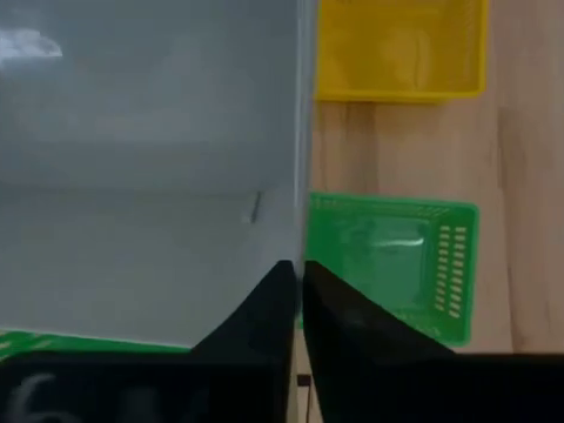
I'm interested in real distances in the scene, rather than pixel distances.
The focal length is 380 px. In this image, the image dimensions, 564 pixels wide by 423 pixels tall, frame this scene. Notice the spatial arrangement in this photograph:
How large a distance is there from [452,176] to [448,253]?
74 mm

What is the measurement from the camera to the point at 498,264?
34.8 cm

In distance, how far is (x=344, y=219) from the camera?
35.4cm

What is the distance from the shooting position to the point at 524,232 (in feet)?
1.140

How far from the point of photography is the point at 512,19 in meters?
0.357

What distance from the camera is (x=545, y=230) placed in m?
0.346

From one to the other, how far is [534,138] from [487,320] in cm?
17.0

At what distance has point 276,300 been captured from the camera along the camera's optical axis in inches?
3.06

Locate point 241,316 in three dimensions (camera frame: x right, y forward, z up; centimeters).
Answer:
(-0.8, 7.0, -2.0)

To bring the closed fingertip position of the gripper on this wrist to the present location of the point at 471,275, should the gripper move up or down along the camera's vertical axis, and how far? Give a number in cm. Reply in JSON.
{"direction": "down", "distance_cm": 2.9}

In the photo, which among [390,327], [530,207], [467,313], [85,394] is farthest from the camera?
[530,207]

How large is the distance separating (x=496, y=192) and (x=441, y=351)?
0.339 metres

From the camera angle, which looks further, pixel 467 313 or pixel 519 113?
pixel 519 113

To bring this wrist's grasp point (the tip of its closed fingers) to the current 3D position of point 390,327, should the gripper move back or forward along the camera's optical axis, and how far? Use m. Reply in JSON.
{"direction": "back", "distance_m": 0.042}

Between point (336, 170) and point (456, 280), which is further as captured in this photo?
point (336, 170)

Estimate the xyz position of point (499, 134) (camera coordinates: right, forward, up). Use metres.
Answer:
(0.199, 0.353, 0.070)

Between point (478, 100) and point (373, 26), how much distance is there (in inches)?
4.73

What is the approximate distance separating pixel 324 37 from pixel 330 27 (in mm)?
11

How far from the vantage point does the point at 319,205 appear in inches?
12.96

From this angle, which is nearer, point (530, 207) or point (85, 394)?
point (85, 394)

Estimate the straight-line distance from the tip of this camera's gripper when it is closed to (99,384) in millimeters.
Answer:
80

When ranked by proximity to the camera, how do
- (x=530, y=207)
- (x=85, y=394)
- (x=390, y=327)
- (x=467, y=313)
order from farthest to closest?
(x=530, y=207) → (x=467, y=313) → (x=390, y=327) → (x=85, y=394)

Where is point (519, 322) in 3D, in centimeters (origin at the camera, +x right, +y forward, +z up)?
(21.2, 34.4, -9.9)

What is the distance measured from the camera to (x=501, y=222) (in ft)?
1.146

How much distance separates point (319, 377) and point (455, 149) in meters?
0.321

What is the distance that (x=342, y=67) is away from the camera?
363 mm

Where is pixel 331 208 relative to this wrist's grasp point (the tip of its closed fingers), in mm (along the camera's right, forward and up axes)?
(37, 226, 23)
